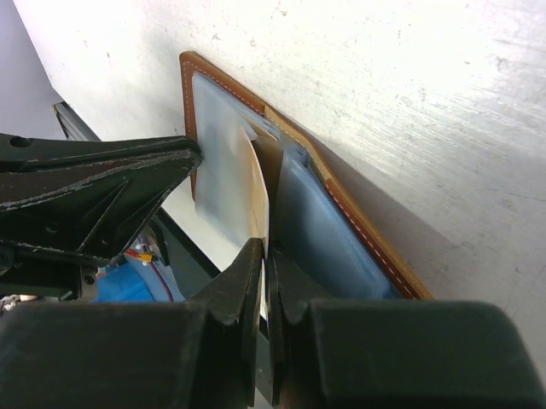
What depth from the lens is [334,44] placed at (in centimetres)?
9.5

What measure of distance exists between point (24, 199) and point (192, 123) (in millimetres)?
84

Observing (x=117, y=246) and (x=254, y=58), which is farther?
(x=117, y=246)

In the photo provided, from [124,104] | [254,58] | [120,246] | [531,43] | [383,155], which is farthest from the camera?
[124,104]

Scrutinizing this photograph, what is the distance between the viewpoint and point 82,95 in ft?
1.273

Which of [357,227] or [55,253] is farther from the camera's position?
[55,253]

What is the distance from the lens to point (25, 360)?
0.030 metres

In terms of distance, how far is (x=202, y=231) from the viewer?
0.273 meters

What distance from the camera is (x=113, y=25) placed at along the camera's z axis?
21.5 cm

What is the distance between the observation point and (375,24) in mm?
83

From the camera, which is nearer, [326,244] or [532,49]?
[532,49]

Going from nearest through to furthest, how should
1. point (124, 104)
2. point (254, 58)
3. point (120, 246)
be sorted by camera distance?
point (254, 58) < point (120, 246) < point (124, 104)

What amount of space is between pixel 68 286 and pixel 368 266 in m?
0.160

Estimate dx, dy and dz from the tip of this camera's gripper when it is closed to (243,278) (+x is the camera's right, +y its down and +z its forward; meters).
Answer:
(-0.005, 0.003, -0.053)

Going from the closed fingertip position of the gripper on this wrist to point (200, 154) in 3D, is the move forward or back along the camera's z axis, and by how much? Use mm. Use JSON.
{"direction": "forward", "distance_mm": 37}

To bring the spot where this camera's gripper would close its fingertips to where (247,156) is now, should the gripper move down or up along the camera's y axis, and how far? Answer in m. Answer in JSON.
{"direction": "up", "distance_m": 0.040}

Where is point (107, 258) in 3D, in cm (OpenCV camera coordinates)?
(-9.3, 3.1, 19.0)

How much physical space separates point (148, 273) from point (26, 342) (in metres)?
0.659

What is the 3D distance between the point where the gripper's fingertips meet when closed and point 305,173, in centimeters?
4.4

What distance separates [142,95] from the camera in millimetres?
232

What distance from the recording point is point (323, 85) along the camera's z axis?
0.105 m

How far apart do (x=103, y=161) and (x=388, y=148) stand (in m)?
0.132

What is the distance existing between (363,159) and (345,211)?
0.019 meters

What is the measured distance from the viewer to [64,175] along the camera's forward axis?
0.497 feet

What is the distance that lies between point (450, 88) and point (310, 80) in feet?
0.145

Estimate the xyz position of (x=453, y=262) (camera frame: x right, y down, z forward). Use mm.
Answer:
(53, 17, 97)

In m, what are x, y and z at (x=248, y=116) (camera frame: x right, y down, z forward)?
(-0.009, -0.035, 0.136)
